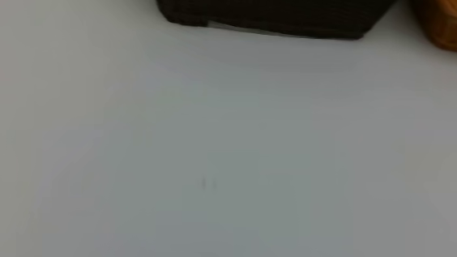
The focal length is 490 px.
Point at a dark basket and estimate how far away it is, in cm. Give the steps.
Position in the image: (279, 7)
Endpoints: (158, 6), (390, 6)
Span in pixels = 390 - 158 = 232 px
Physical span ~ 23.7 cm
Depth = focal length * physical span / span in pixels = 490 * 23.7 / 232 = 50.1 cm
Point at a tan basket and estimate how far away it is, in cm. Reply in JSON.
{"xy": [440, 15], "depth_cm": 55.4}
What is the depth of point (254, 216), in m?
0.423
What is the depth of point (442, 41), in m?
0.574
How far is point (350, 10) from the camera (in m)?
0.501
